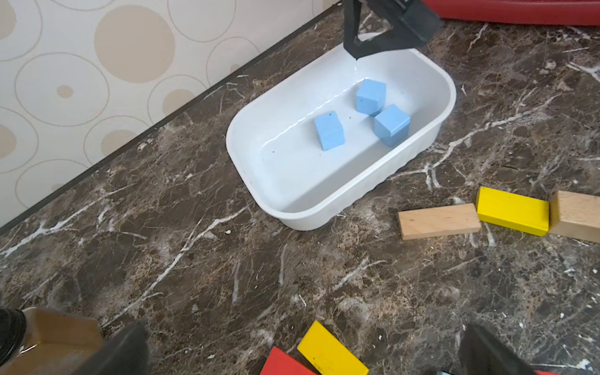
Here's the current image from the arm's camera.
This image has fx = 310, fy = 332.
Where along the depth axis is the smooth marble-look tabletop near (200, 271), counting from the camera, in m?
0.368
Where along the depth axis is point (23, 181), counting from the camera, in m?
0.472
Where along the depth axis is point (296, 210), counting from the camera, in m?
0.371
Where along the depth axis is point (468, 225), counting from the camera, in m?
0.309
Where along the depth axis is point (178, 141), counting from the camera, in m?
0.467
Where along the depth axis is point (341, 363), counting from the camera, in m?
0.284
